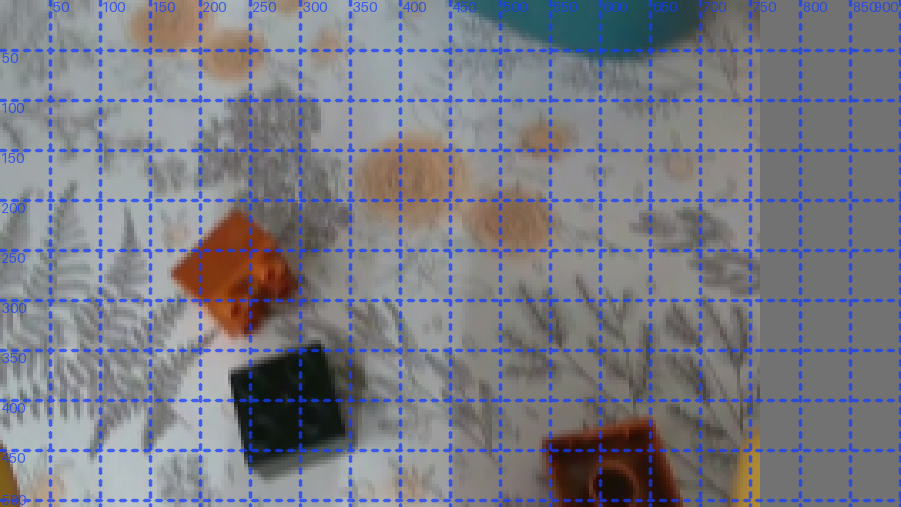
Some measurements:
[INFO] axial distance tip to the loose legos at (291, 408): 4.5 inches
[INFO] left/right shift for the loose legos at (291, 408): left by 0.9 inches
